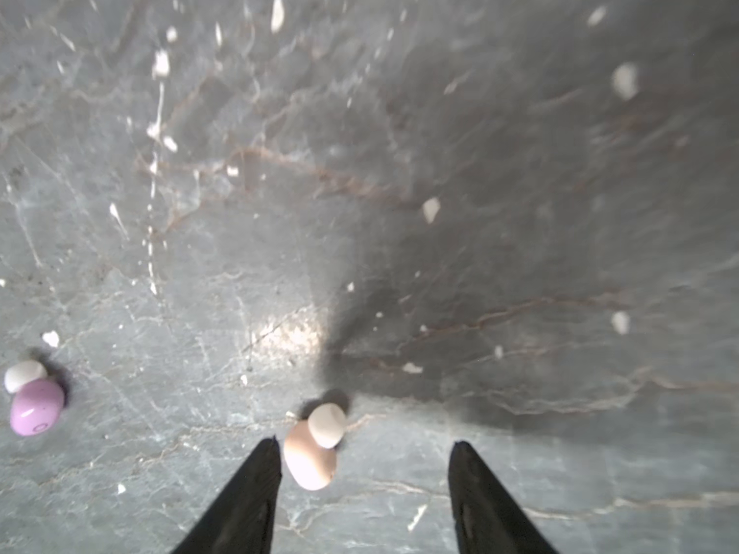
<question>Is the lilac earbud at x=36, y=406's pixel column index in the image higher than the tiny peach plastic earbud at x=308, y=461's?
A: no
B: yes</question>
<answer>A: no</answer>
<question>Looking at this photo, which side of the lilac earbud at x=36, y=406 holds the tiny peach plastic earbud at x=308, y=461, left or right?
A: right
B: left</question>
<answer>A: right</answer>
